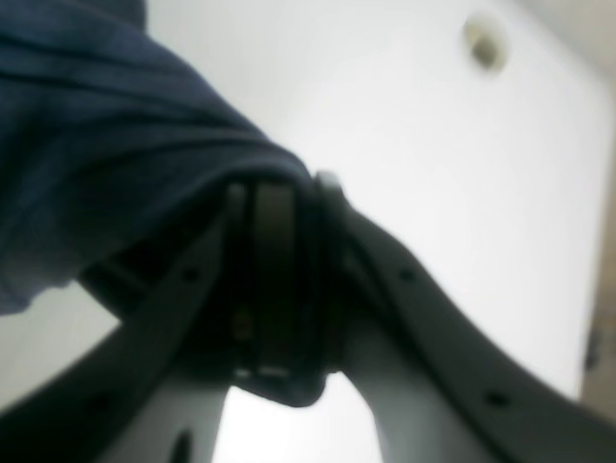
The point at (255, 36) closer than the point at (115, 343)? Write 1 for yes and 0 for no.

0

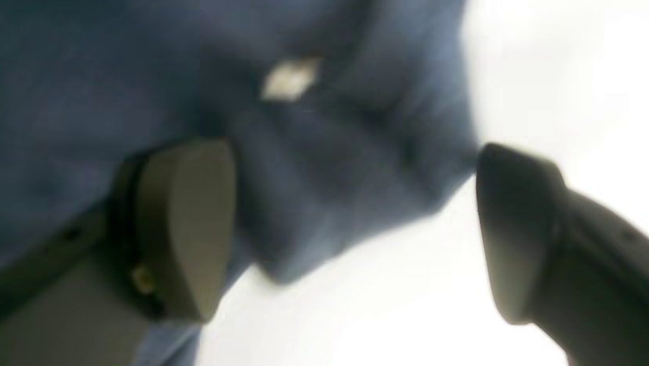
The point at (129, 318) closer than the point at (534, 345)? Write 1 for yes and 0 for no.

1

